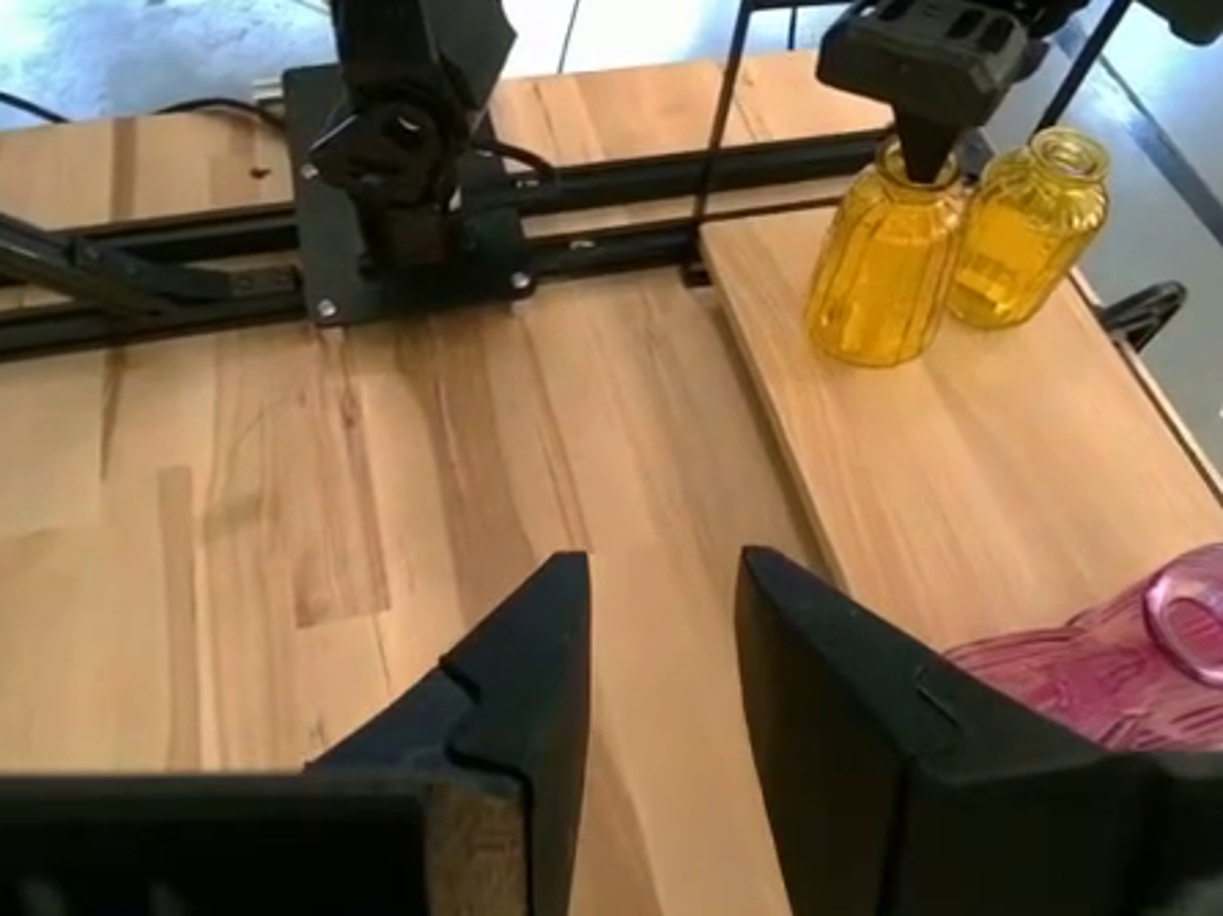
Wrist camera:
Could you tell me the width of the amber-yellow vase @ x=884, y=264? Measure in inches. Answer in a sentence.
My estimate is 2.3 inches.
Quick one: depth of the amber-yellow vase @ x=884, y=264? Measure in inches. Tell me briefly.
Roughly 15.8 inches.
